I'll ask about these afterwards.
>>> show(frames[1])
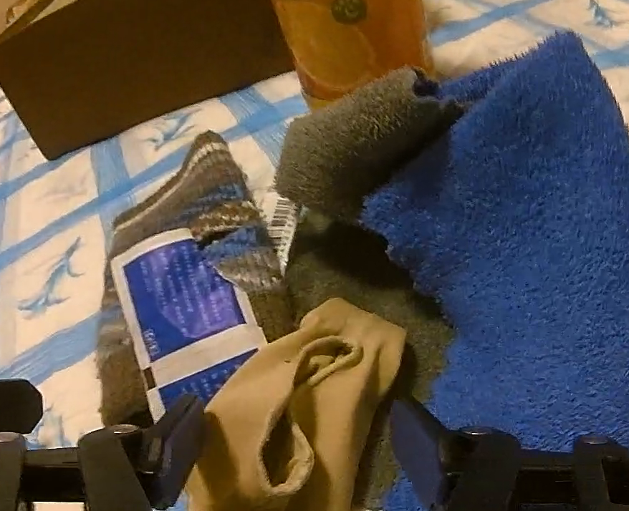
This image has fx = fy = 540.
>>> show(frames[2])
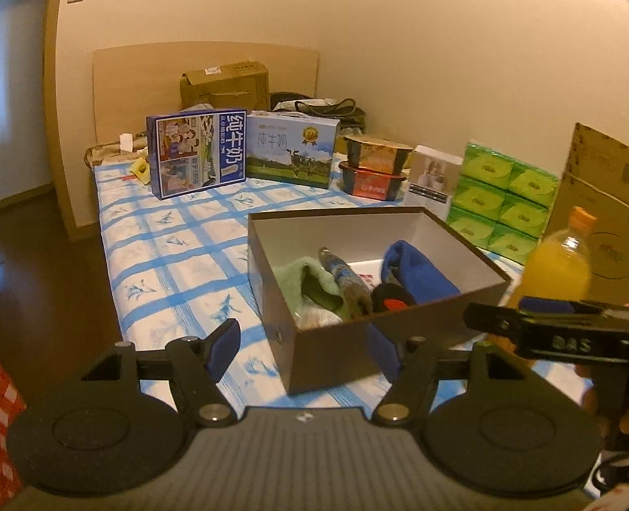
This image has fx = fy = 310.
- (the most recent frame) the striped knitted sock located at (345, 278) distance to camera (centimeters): 41.2
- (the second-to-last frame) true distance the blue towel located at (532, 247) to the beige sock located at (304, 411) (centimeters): 8.3
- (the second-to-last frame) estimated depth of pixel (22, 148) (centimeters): 47.1
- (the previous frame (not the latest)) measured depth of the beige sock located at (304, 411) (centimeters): 15.4
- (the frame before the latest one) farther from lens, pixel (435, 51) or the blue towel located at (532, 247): pixel (435, 51)
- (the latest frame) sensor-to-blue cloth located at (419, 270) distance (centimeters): 47.6
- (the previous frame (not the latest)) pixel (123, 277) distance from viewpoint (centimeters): 19.7
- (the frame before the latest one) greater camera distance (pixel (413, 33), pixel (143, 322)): pixel (413, 33)
